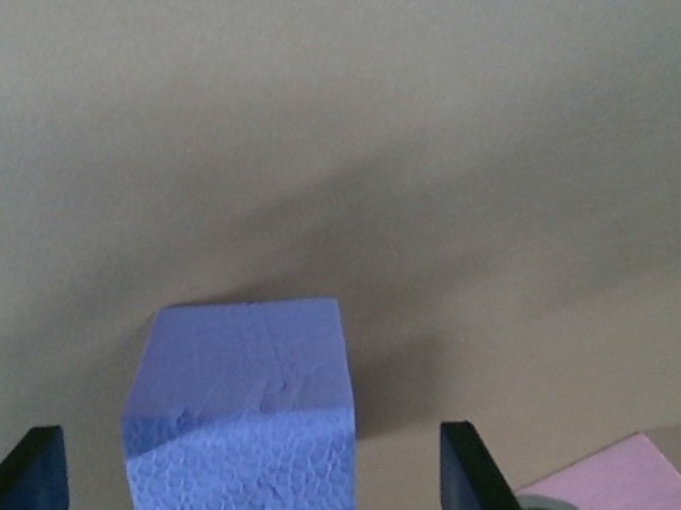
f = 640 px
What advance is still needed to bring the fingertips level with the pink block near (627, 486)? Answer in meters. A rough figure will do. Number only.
0.05
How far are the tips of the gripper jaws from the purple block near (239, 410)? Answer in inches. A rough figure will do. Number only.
1
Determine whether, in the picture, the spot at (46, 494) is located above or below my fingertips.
below
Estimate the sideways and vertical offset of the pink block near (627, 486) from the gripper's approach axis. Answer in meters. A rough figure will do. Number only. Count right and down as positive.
(0.13, 0.05)
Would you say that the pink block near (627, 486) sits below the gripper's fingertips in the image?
yes
